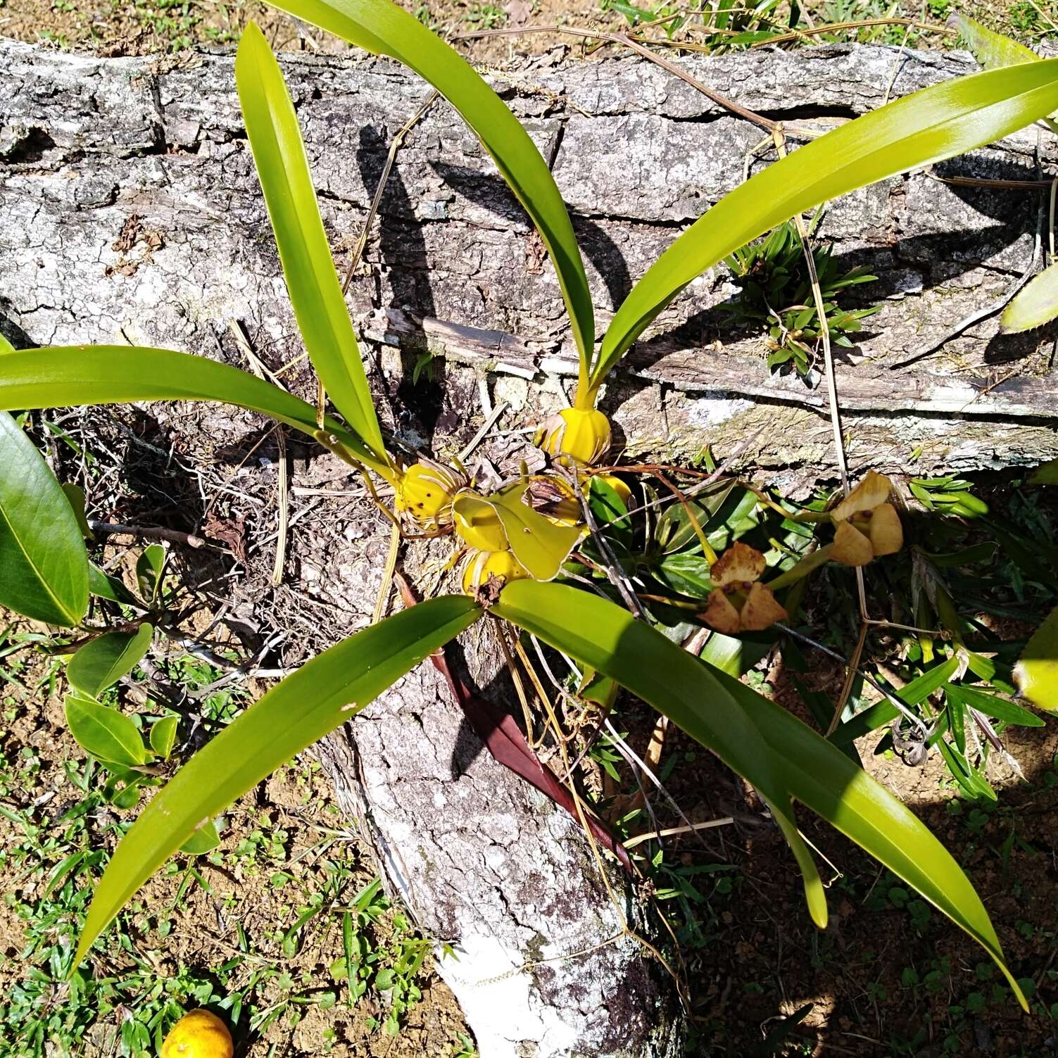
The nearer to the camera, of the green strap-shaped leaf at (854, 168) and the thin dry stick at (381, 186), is the green strap-shaped leaf.
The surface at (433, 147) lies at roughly 60.9cm from the camera.
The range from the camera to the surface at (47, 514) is 57.8cm.
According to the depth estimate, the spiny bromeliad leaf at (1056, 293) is 55.6cm from the camera.
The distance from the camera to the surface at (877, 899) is 69.6cm.
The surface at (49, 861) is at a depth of 72.1cm.
